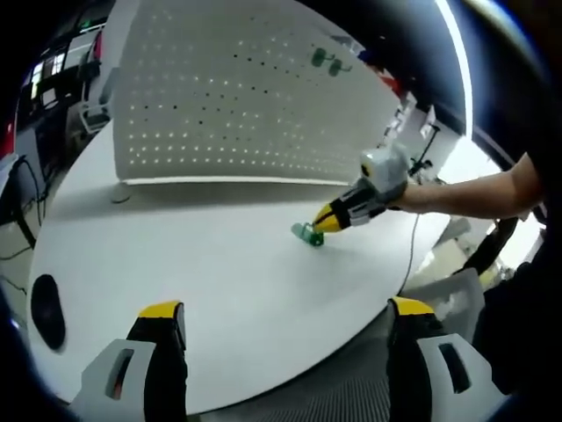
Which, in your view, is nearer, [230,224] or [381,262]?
[230,224]

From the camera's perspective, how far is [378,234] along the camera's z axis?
0.47 meters

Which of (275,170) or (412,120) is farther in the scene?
(412,120)

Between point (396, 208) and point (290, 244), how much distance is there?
7.98 inches

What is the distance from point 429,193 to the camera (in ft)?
0.82

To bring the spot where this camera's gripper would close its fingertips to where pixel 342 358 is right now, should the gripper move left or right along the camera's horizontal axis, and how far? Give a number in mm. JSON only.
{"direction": "right", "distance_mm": 83}

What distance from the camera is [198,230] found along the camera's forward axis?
27.2 cm

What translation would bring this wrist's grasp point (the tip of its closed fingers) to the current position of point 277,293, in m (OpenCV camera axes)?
(-0.006, 0.058, 0.121)

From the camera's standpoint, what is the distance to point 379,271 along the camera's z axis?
35.6 cm

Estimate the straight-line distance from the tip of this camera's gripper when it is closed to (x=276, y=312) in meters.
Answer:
0.12

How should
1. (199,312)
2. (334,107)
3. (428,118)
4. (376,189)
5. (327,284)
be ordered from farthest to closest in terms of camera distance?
(428,118)
(334,107)
(327,284)
(376,189)
(199,312)

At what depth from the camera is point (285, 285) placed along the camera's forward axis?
0.854 feet

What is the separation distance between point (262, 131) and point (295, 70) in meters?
0.14

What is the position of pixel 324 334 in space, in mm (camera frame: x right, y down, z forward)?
(56, 164, 216)

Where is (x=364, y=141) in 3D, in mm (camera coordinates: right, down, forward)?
(257, -233, 523)

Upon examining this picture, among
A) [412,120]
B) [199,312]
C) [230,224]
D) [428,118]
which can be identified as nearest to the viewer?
[199,312]

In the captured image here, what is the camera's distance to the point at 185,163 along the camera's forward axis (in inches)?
12.48

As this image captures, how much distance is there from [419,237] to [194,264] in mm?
733

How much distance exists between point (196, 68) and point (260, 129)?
0.593ft

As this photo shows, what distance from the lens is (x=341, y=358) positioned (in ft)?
0.63

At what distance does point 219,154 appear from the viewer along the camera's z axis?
0.34 metres

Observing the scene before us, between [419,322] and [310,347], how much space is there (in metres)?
0.18

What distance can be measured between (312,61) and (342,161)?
323 millimetres

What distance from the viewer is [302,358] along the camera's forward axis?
0.18 metres

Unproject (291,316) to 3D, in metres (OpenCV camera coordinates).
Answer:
(0.010, 0.134, 0.225)

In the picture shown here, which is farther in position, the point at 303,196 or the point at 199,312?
the point at 303,196

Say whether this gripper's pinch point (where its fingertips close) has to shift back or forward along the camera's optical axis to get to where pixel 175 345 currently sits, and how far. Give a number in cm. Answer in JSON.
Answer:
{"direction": "back", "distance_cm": 6.7}
